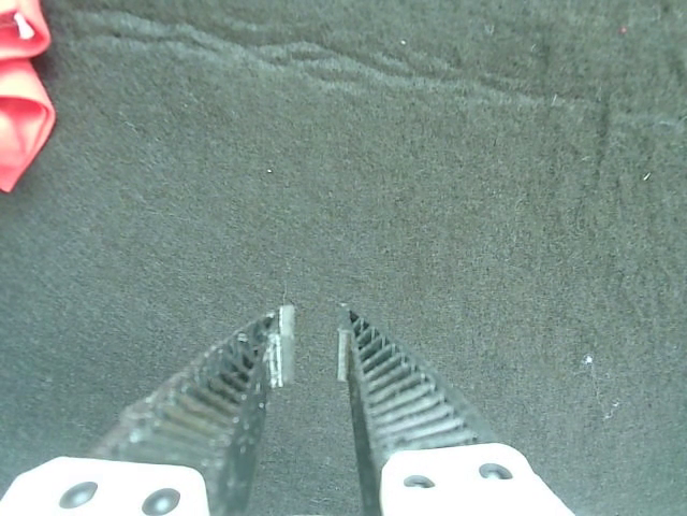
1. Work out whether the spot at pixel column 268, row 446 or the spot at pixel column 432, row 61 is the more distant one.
The spot at pixel column 268, row 446.
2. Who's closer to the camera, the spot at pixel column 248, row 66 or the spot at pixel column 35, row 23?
The spot at pixel column 35, row 23.
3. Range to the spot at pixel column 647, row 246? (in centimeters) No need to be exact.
19 cm.
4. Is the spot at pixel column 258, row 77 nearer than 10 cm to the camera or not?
No.
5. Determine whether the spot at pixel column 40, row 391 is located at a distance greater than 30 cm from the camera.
No.
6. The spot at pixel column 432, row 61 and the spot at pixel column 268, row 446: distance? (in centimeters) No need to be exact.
17 cm.
